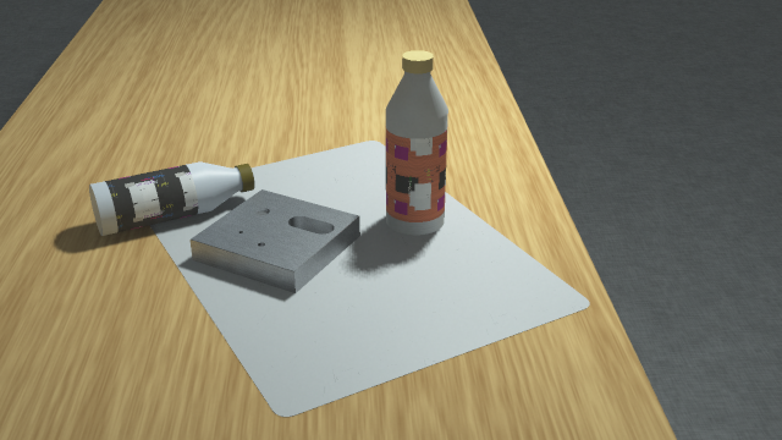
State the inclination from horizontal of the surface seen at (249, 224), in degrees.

0

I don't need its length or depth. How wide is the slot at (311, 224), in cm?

2

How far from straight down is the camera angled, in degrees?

60

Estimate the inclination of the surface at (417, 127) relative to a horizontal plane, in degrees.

89

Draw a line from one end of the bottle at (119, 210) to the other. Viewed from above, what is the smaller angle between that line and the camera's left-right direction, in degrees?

27

